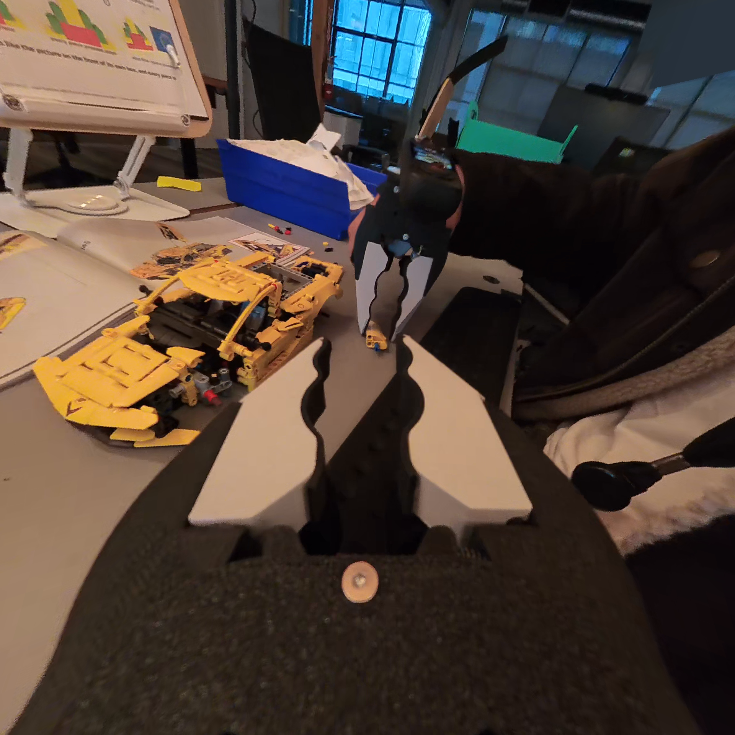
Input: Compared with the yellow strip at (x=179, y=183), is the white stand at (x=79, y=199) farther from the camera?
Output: no
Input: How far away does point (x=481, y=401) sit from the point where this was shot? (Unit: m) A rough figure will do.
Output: 0.09
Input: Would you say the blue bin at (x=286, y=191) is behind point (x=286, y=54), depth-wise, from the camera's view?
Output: no
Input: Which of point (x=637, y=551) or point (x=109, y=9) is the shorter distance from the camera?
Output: point (x=637, y=551)
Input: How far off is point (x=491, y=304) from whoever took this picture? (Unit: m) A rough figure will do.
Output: 0.46
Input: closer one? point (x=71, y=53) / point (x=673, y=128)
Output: point (x=71, y=53)
